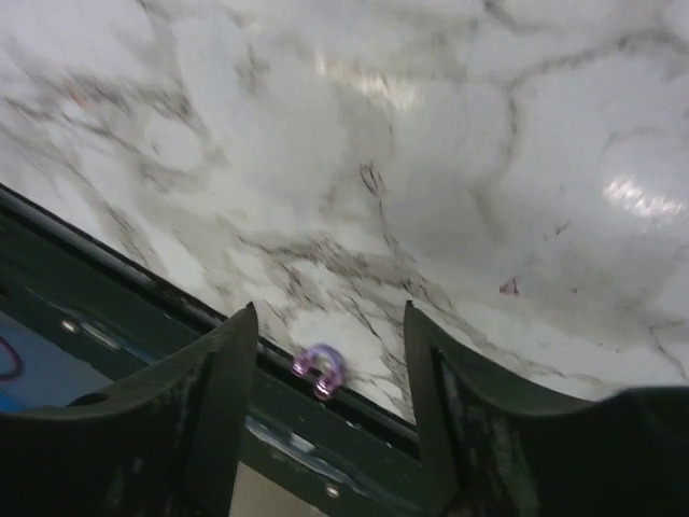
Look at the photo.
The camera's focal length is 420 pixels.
Straight-line distance, gripper fingertips to the shiny purple earbud?
Around 3.7in, I'd say.
